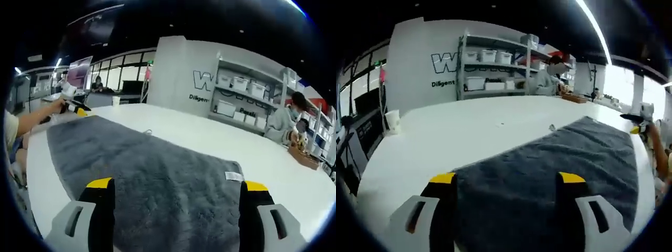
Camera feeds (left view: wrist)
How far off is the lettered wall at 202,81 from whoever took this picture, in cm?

248.0 cm.

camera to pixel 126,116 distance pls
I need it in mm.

611 mm.

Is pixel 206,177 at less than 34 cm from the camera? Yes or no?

Yes.

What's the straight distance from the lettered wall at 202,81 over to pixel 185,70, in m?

0.515 m.

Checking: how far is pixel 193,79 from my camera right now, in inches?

100.3 in.

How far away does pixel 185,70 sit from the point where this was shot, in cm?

253.9 cm.

